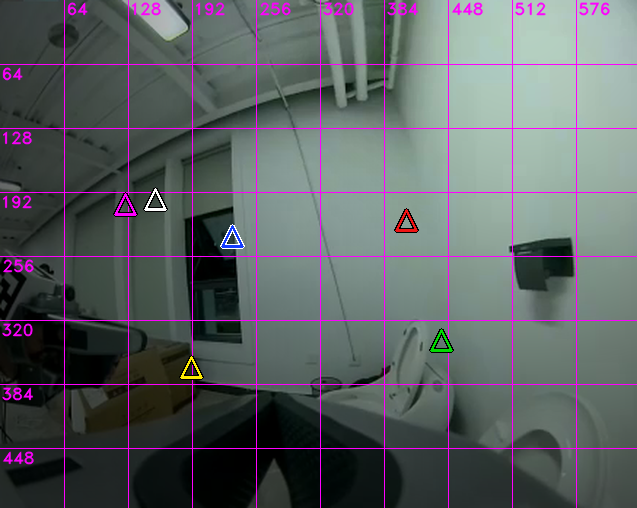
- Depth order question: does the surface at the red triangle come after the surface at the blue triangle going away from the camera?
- No.
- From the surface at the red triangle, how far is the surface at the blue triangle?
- Approx. 5.3 ft.
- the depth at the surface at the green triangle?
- Approx. 4.6 ft.
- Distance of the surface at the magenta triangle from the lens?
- Approx. 7.3 ft.
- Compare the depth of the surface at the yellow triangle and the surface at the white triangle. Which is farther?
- The surface at the white triangle.
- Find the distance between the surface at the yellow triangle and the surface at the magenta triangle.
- Approx. 7.7 ft.
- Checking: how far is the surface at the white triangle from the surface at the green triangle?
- Approx. 10.8 ft.
